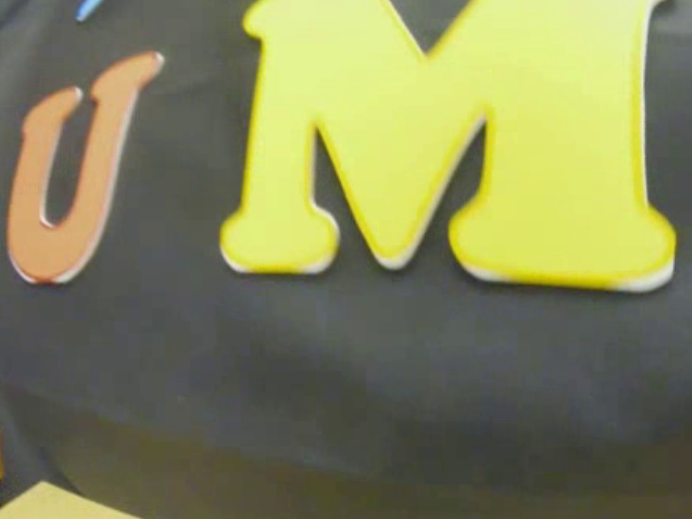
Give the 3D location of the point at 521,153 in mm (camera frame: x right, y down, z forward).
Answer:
(108, -83, 313)

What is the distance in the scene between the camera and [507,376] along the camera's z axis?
314 millimetres

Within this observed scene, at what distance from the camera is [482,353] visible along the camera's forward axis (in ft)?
1.057

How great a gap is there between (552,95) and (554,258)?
0.128 metres

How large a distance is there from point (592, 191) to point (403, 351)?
0.178m

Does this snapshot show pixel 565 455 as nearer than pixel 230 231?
Yes

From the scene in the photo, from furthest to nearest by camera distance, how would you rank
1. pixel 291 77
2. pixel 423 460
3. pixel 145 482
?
pixel 145 482 → pixel 291 77 → pixel 423 460

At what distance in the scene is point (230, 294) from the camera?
41.6 centimetres

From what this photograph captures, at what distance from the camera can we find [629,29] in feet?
0.923

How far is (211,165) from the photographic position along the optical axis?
433mm

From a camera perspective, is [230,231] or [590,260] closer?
[590,260]

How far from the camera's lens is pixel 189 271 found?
1.434 ft

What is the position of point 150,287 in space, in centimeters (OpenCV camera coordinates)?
(-18.9, 1.8, 45.8)

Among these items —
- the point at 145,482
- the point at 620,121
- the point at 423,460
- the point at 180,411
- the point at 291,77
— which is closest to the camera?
the point at 620,121

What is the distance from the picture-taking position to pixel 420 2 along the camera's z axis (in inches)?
13.96

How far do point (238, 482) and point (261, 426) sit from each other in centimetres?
8.7

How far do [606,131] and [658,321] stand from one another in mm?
147

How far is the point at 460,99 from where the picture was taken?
333 millimetres

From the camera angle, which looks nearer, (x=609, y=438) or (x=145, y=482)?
(x=609, y=438)

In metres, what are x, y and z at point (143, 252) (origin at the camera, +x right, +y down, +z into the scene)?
(-0.198, -0.018, 0.463)

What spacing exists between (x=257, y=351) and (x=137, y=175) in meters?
0.241

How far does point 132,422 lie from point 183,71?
0.395 m

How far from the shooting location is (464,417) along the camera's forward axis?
327 mm
